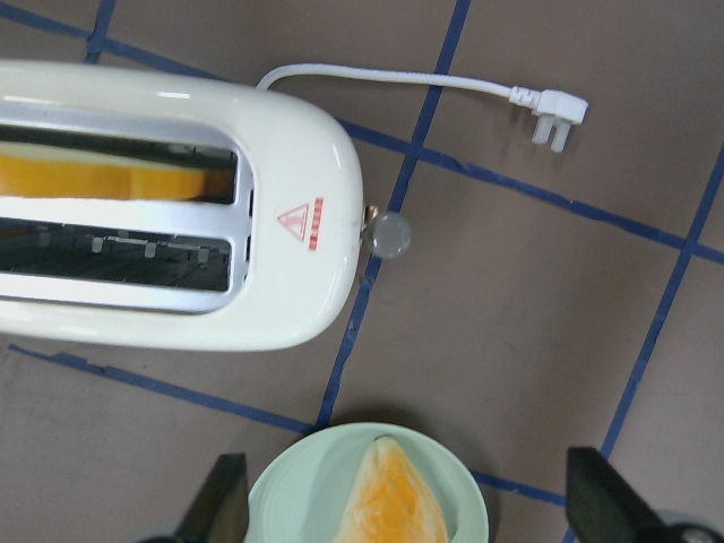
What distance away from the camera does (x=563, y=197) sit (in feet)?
1.348

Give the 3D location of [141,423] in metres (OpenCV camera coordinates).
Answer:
(-0.181, 0.124, 0.416)

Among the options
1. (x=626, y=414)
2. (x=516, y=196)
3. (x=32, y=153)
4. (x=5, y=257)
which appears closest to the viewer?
(x=32, y=153)

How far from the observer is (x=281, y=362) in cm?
41.6

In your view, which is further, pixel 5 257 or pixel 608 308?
pixel 608 308

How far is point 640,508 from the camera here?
112mm

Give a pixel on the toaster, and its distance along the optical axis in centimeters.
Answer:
(289,284), 24.6 centimeters

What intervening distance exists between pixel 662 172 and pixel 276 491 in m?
0.398

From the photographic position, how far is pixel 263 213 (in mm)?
240

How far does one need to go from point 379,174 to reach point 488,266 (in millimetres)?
112

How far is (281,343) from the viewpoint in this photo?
0.254 meters

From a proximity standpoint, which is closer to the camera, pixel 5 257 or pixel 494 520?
pixel 5 257

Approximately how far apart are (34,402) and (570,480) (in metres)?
0.417

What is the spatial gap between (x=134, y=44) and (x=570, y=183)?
1.126 ft

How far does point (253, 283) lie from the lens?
0.803 ft

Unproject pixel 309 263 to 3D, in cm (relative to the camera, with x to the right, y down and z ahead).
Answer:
(-2.8, -0.2, 24.4)

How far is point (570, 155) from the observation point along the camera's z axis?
0.406 meters

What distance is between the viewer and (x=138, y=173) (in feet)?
0.642
